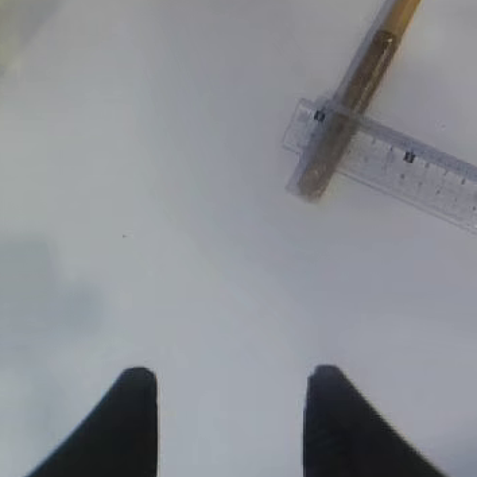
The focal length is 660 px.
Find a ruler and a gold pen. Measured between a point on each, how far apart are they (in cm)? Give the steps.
Ruler: at (386, 159), depth: about 34.4 cm
Gold pen: at (359, 92), depth: about 34.3 cm
Difference in the image plane: about 3.8 cm
Depth difference = 34.4 - 34.3 = 0.1 cm
Distance = sqrt(difference in the image plane^2 + depth difference^2) = sqrt(3.8^2 + 0.1^2) = 3.8 cm
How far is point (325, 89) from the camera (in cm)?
34.9
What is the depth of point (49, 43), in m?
0.338
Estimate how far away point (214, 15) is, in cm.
35.0
